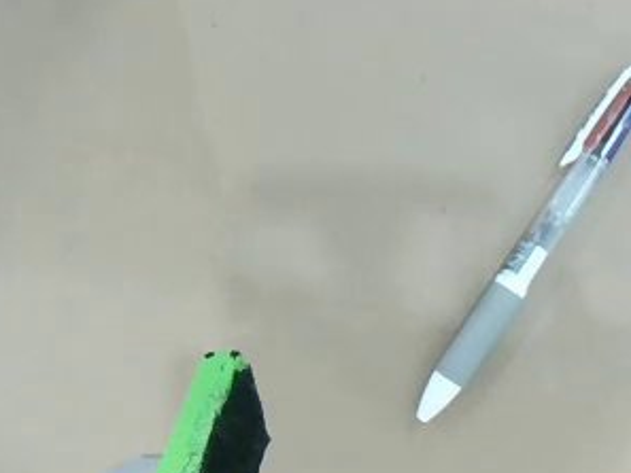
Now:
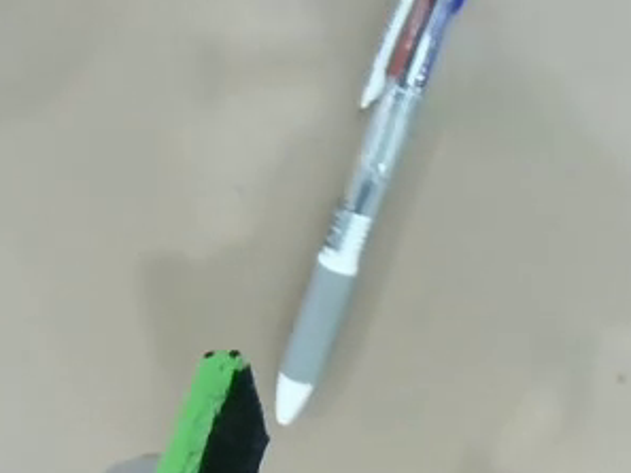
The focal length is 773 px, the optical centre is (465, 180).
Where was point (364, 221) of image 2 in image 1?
[542, 253]
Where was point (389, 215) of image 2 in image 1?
[559, 260]
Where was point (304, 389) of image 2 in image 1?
[455, 389]
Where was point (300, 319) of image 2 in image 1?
[470, 325]
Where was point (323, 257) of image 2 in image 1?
[502, 277]
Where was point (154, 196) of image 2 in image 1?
[371, 193]
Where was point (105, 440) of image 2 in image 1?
hidden
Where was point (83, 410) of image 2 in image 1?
hidden
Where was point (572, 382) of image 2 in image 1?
out of view
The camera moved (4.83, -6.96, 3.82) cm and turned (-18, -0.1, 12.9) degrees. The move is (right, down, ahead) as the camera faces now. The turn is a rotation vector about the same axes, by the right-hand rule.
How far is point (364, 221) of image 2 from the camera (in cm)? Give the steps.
Same point in image 1: (542, 253)
Lens distortion: small
Corrected for the turn = (542, 253) rotated by (18, 0.1, -12.9) degrees = (532, -11)
Disparity in y = -11 - 221 = -232 px
Pixels from centre = -11 - 180 = -191 px
Depth = (focal length × move down - pixels from centre × move ahead) / disparity = (773 × (-6.96) - (-191) × 3.82) / (-232) = (-5380.08 - (-729.62)) / (-232) = -4650.46 / (-232) = 20.0 cm
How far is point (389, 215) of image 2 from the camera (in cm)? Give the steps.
Same point in image 1: (559, 260)
Lens distortion: small
Corrected for the turn = (559, 260) rotated by (18, 0.1, -12.9) degrees = (550, -8)
Disparity in y = -8 - 215 = -223 px
Pixels from centre = -8 - 180 = -188 px
Depth = (focal length × move down - pixels from centre × move ahead) / disparity = (773 × (-6.96) - (-188) × 3.82) / (-223) = (-5380.08 - (-718.16)) / (-223) = -4661.92 / (-223) = 20.9 cm
